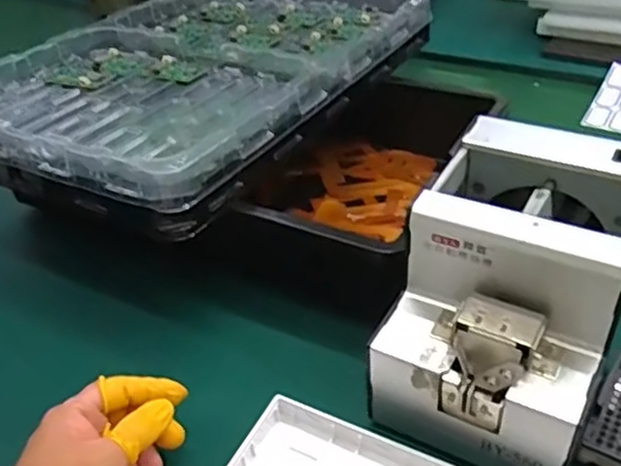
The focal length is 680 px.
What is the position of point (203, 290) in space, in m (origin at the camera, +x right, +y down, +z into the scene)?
(-0.112, 0.060, 0.700)

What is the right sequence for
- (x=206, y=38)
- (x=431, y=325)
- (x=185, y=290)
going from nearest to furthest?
(x=431, y=325)
(x=185, y=290)
(x=206, y=38)

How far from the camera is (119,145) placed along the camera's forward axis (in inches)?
22.89

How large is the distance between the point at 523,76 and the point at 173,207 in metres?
0.596

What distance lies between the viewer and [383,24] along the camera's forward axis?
0.748 metres

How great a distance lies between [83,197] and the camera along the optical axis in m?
0.531

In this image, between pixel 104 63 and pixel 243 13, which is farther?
pixel 243 13

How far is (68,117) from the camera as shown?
0.630m

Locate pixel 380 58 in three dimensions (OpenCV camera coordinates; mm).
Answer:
(72, -180, 717)

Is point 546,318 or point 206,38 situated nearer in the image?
point 546,318

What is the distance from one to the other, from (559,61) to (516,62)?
53 millimetres

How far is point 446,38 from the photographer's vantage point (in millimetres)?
993

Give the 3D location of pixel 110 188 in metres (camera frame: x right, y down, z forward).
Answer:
(-0.150, -0.033, 0.504)

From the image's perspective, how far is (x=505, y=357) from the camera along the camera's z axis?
1.262ft

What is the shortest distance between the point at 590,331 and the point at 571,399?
0.163 feet

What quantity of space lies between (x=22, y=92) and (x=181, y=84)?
0.170m

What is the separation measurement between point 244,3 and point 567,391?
0.695 meters

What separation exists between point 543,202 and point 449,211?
0.068 meters

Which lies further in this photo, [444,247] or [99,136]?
[99,136]

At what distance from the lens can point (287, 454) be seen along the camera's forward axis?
17.46 inches

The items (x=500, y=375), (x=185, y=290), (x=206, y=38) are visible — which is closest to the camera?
(x=500, y=375)

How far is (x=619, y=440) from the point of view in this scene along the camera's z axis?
0.433 meters

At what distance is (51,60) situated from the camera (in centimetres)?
75.1
